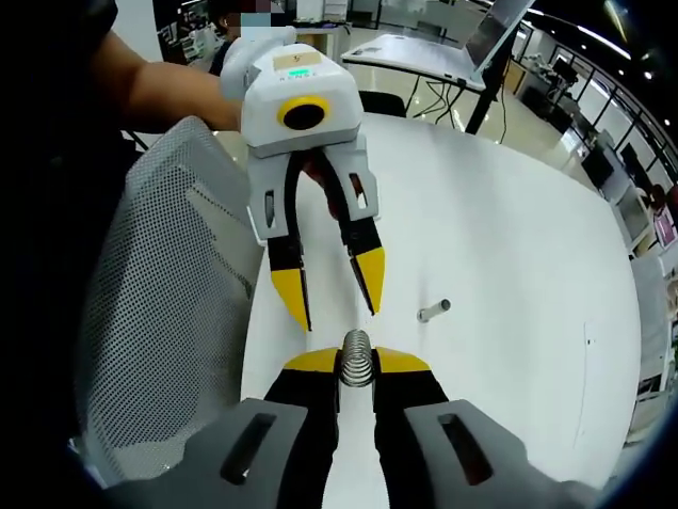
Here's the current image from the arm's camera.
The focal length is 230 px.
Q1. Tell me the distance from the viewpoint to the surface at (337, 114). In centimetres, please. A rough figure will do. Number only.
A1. 10

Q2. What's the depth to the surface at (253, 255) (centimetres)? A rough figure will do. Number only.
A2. 29

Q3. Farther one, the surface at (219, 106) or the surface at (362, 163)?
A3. surface at (219, 106)

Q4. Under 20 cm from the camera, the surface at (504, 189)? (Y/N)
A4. N

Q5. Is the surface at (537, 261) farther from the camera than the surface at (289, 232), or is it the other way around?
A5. surface at (537, 261)

